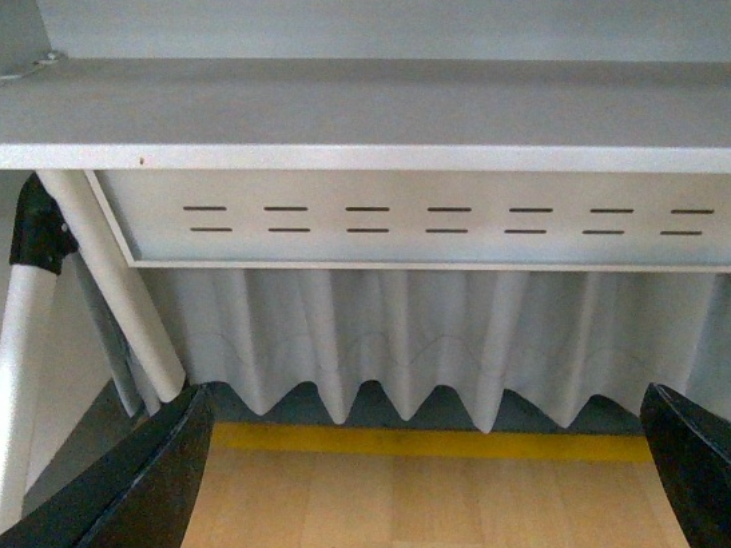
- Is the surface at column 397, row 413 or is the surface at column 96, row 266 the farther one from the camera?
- The surface at column 397, row 413.
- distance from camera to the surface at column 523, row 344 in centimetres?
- 77.5 cm.
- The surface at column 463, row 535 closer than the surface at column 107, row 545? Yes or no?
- No.
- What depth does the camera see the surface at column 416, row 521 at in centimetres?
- 71.1 cm.
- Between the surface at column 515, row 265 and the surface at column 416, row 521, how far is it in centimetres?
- 37.3 cm.
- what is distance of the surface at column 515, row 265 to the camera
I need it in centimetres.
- 60.6 cm.
